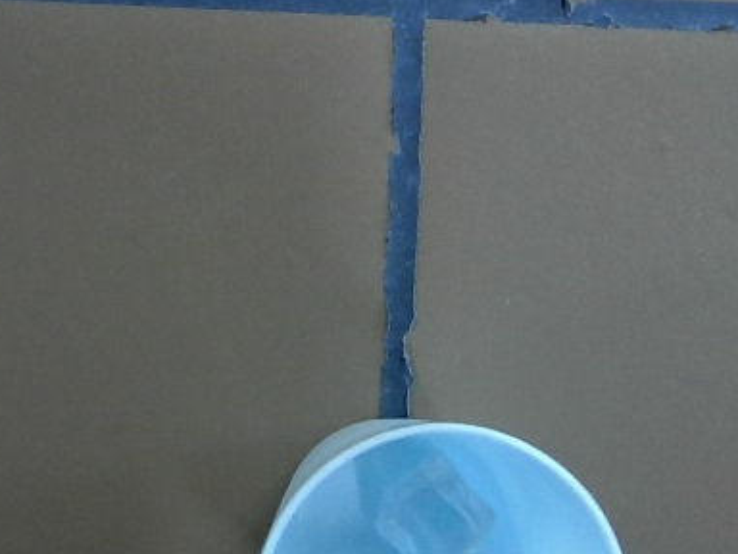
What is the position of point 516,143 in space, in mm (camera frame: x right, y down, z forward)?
(44, -41, 270)

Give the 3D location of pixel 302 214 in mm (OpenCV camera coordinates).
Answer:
(-20, -19, 264)

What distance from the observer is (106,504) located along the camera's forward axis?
0.26 metres

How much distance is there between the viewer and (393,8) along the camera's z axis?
0.881 ft

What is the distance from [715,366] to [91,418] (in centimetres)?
18.5

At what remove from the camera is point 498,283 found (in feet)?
0.88

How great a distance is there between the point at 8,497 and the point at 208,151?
11.6 centimetres

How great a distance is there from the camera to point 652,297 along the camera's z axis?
272mm

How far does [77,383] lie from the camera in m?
0.26

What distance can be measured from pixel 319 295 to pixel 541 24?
107 millimetres

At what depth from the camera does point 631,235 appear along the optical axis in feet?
0.89

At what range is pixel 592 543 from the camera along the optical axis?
0.20 m

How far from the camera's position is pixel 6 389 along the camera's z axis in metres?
0.26

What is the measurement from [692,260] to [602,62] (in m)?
0.07

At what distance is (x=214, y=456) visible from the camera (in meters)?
0.26

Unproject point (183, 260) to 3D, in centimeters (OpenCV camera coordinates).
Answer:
(-5.5, -0.5, 26.0)

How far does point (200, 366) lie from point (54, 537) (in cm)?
6.4

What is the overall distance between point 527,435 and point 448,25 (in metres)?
0.12
